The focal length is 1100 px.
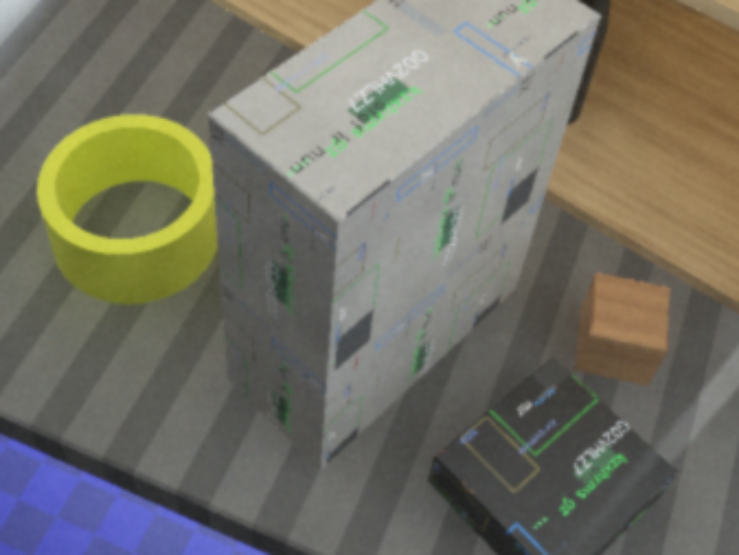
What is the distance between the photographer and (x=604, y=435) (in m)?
0.535

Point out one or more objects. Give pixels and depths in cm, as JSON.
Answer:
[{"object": "block", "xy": [623, 330], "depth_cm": 55.8}, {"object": "box", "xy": [549, 479], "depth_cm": 52.1}]

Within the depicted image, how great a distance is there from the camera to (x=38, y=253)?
0.605 meters

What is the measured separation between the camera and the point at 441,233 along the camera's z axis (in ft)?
1.517

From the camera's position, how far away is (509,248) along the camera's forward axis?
0.554 m

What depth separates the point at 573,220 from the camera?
0.642 metres

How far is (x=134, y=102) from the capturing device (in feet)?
2.200

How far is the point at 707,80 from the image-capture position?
69.9 centimetres
